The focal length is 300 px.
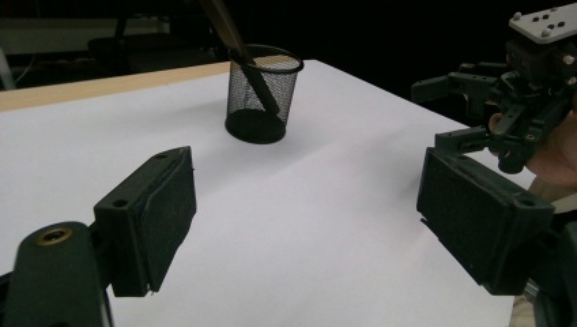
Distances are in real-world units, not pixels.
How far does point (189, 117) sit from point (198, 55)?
93.8 cm

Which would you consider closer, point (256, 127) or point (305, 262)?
point (305, 262)

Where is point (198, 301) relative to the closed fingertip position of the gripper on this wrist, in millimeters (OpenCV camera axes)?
(-73, 94, 93)

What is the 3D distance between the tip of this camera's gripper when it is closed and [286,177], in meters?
0.223

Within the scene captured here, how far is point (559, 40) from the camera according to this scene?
244 mm

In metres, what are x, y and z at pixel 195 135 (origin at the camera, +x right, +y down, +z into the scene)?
(-0.115, -0.035, 0.366)

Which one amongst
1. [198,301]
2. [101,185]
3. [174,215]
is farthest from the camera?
[101,185]

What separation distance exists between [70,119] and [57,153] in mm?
68

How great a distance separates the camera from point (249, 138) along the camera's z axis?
0.373 m

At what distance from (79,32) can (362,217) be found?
166.2 centimetres

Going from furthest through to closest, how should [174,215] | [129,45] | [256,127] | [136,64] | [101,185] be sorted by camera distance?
[129,45], [136,64], [256,127], [101,185], [174,215]

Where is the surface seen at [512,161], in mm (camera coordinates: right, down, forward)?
(221, -2, 289)

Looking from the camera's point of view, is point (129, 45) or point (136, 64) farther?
point (129, 45)

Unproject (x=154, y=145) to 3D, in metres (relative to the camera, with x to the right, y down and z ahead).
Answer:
(-0.152, -0.021, 0.335)

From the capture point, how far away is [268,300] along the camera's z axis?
0.215 metres

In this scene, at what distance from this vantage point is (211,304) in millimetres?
205

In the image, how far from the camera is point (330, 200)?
31.7cm

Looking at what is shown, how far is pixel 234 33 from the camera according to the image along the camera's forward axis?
0.982 ft

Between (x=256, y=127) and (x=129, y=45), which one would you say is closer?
(x=256, y=127)

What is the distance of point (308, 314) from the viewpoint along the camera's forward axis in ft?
0.697

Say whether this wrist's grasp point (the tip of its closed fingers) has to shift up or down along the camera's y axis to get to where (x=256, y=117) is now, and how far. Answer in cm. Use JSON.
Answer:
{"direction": "up", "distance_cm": 5.7}

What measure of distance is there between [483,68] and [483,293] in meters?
0.233

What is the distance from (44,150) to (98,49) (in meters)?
0.982

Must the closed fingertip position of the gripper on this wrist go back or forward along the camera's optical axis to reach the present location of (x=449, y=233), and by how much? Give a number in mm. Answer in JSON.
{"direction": "back", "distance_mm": 22}

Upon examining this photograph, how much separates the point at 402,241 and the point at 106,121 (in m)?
0.358

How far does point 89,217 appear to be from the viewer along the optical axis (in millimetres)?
240

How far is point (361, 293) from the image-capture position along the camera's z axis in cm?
23.4
